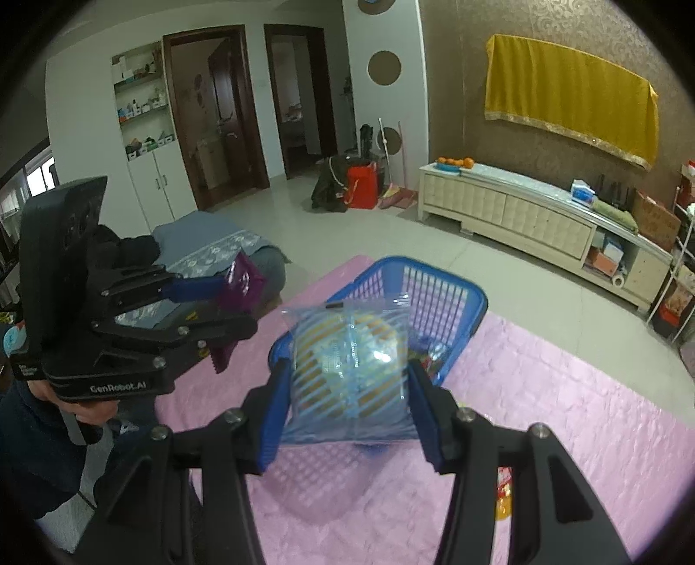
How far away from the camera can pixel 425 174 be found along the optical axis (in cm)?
142.4

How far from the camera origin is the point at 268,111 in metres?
2.071

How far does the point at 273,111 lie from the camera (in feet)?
6.901

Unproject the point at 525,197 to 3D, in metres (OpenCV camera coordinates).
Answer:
(0.899, -0.495, 1.075)

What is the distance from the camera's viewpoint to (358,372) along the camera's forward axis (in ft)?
0.329

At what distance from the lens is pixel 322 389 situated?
0.320 feet

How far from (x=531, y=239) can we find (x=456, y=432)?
149.6 centimetres

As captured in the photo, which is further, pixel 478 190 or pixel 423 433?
pixel 478 190

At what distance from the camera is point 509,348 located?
37.3cm

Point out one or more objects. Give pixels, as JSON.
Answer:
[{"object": "clear blue-striped bag", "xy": [349, 370]}]

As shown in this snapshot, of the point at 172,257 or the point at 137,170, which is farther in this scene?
the point at 137,170

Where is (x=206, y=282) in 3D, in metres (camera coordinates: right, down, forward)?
(-0.101, -0.009, 0.170)

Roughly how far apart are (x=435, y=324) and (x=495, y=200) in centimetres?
119.0

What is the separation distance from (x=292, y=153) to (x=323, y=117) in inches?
27.38

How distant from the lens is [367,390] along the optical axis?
97 mm

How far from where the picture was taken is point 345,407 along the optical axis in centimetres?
9.4

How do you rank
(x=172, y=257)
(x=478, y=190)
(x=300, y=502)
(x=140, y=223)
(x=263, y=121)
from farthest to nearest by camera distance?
(x=263, y=121), (x=140, y=223), (x=478, y=190), (x=172, y=257), (x=300, y=502)

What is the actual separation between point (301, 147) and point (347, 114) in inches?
38.21
